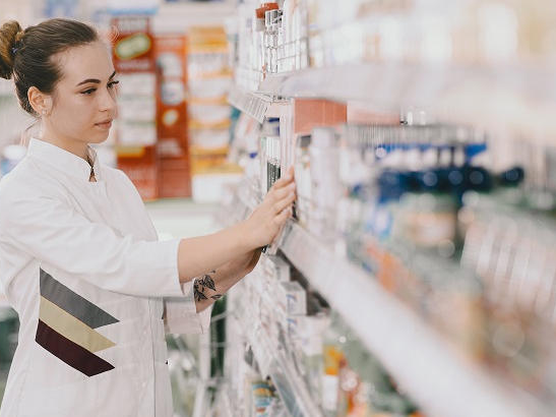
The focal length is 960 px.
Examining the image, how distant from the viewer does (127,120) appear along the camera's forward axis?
5.04 metres

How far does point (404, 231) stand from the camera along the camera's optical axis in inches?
49.0

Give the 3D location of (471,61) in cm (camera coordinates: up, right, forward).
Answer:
(15, 20, 98)

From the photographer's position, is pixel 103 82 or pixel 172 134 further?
pixel 172 134

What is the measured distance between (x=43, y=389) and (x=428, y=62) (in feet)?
5.04

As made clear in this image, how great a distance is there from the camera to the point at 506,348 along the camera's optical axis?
0.96m

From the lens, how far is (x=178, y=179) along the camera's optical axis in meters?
5.24

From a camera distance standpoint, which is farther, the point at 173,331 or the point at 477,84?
the point at 173,331

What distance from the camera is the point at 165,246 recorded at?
2025 millimetres

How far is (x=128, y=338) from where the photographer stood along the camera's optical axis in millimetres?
2339

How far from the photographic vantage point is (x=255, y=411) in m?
2.52

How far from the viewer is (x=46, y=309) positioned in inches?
89.4

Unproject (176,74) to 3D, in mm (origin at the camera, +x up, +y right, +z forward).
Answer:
(716, -544, 5155)

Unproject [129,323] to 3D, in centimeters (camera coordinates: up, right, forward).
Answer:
(-28, -36, 234)

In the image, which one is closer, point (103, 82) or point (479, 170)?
point (479, 170)

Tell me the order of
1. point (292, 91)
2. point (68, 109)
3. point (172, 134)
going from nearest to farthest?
point (292, 91), point (68, 109), point (172, 134)

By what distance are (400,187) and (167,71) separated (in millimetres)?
3980

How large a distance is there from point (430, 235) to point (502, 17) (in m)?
0.33

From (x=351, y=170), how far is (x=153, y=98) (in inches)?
147

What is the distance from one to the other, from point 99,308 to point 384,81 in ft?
4.44

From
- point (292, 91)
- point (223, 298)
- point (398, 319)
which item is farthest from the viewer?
point (223, 298)

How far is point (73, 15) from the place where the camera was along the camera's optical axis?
5320 millimetres

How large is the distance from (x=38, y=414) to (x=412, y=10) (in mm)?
1518
